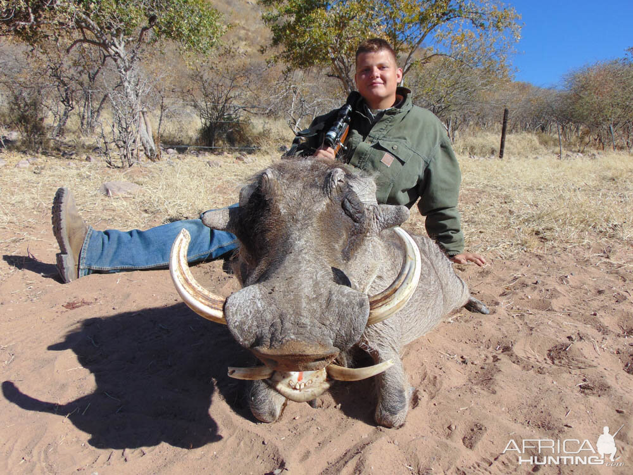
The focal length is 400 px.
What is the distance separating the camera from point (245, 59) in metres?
16.8

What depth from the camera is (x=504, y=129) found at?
495 inches

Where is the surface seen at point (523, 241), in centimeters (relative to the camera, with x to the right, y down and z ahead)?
(223, 4, 427)

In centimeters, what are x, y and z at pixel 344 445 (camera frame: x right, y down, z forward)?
(12, 94, 179)

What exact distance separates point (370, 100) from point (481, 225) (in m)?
2.70

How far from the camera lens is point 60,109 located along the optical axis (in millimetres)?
13617

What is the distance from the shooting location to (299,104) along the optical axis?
12758 mm

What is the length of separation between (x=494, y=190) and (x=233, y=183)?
4.59 m

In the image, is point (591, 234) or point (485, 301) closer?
point (485, 301)

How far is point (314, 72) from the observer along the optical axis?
766 inches

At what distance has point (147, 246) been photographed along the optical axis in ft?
11.6

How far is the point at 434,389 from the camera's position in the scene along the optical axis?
212cm

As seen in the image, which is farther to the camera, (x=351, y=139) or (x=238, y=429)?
(x=351, y=139)

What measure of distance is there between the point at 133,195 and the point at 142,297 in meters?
3.25

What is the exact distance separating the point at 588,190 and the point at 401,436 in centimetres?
650

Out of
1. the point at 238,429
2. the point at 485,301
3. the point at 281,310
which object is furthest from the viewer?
the point at 485,301

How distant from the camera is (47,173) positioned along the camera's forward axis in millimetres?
7148

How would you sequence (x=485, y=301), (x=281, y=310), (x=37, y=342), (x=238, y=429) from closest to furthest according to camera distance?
(x=281, y=310) → (x=238, y=429) → (x=37, y=342) → (x=485, y=301)

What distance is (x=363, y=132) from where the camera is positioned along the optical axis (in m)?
3.04

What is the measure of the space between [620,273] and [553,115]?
21.8 meters

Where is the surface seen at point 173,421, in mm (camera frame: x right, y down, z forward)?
(-700, 898, 1934)

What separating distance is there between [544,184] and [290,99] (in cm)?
945
